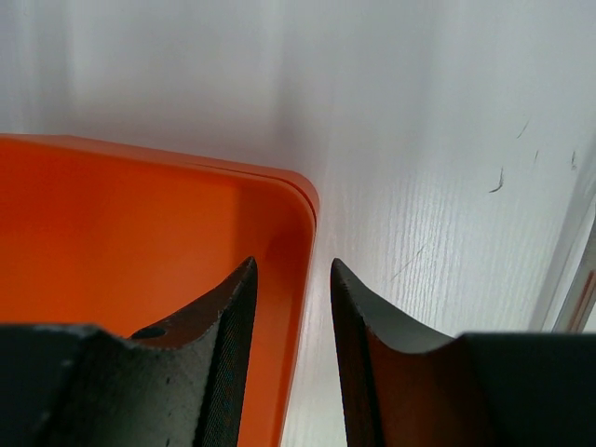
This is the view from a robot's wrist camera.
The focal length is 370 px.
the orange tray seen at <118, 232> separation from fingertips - 3.3 in
